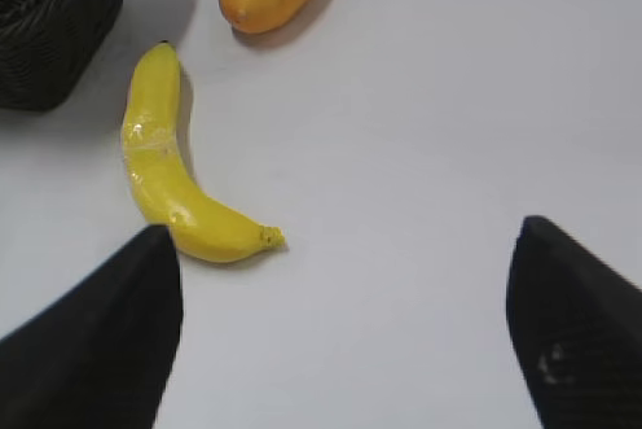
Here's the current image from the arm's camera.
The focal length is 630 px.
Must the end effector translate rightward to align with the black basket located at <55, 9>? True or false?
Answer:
false
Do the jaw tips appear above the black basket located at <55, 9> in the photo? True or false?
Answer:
false
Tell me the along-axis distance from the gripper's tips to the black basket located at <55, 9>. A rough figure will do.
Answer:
24 centimeters
